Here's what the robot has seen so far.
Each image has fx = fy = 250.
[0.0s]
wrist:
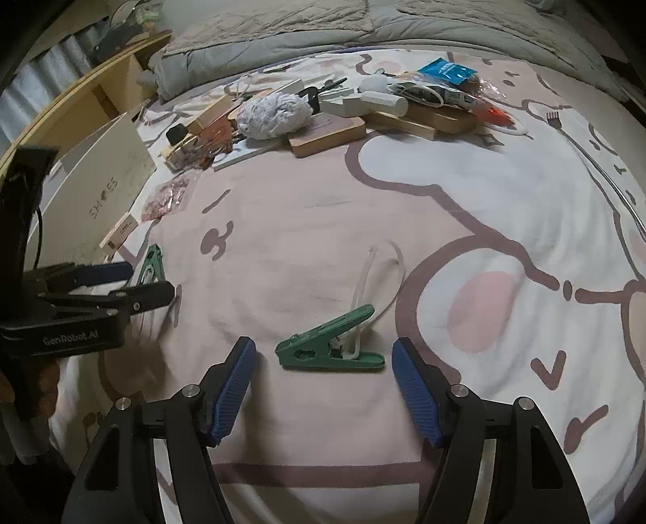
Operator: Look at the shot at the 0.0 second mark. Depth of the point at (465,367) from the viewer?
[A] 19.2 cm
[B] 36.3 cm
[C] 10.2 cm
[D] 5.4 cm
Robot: [C] 10.2 cm
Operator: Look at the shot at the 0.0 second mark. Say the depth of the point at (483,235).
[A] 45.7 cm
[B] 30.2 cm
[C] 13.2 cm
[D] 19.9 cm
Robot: [C] 13.2 cm
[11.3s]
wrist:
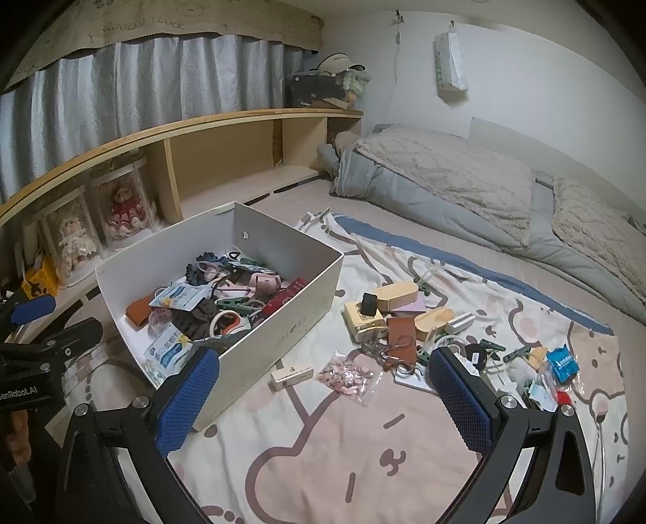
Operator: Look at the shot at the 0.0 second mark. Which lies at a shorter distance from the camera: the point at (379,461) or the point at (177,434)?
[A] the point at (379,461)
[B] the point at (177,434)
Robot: [B] the point at (177,434)
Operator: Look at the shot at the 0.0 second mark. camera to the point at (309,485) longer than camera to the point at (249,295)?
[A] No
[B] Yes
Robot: [A] No
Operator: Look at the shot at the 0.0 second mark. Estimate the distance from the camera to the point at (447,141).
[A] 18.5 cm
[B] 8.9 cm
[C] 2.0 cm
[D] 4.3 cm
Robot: [A] 18.5 cm
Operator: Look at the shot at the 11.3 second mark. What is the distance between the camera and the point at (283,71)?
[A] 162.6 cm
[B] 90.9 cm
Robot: [B] 90.9 cm
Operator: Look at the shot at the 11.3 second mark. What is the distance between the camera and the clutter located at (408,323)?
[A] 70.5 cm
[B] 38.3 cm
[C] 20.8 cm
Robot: [B] 38.3 cm
